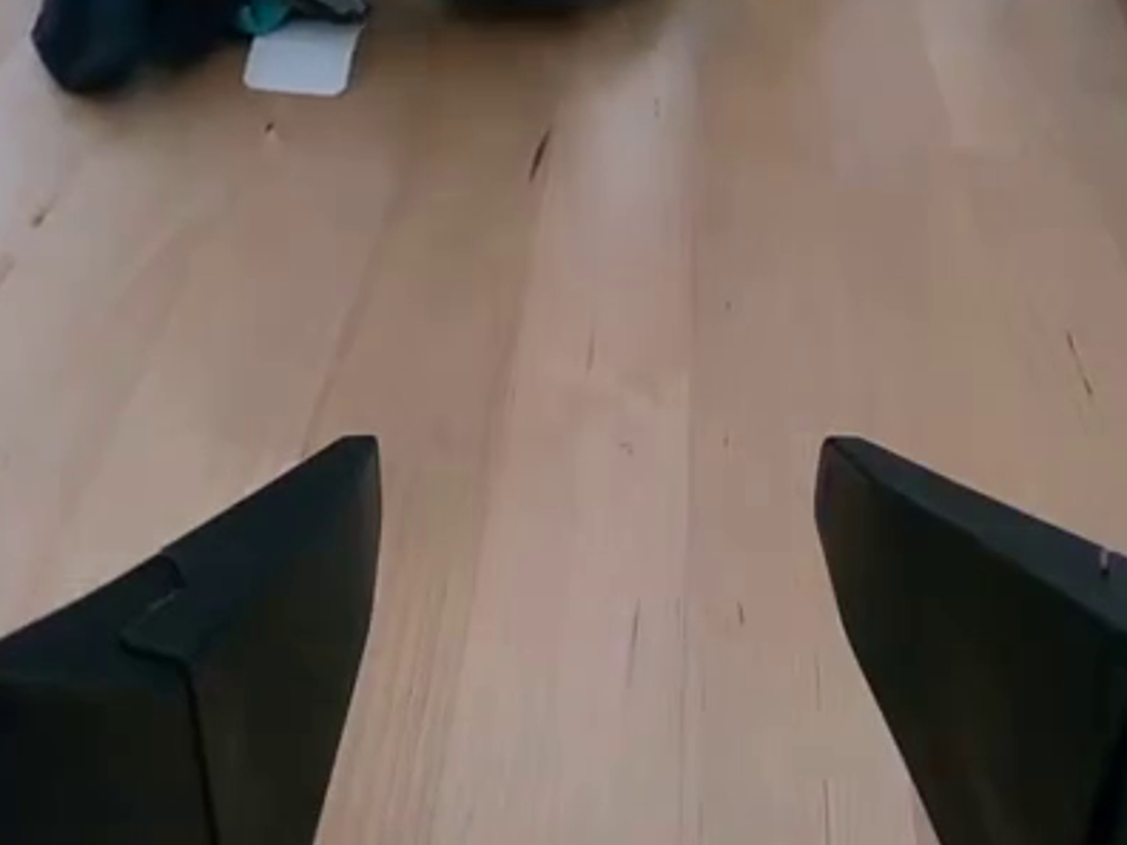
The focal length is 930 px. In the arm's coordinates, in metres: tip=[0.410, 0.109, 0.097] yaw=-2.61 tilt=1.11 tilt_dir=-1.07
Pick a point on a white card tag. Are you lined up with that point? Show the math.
White card tag: pixel (300, 64)
Going straight down, the gripper lands at: (535, 783)
Gap right in the image ≈ -0.084 m
Gap up in the image ≈ 0.238 m
Image right, in the arm's axes = (cos(yaw), sin(yaw)) = (cos(-2.61), sin(-2.61)) = (-0.862, -0.507)
Image up, in the arm's axes = (-sin(yaw), cos(yaw)) = (0.507, -0.862)
Move = gap right · image right + gap up · image up = -0.084 · (-0.862, -0.507) + 0.238 · (0.507, -0.862) = (0.193, -0.163) m
Goal = tip + move = (0.410, 0.109) + (0.193, -0.163) = (0.603, -0.054) m
Distance to move = √(0.193² + (-0.163)²) = 0.253 m
Lined up (within 0.02 m)? 0.253 ≥ 0.02, so no
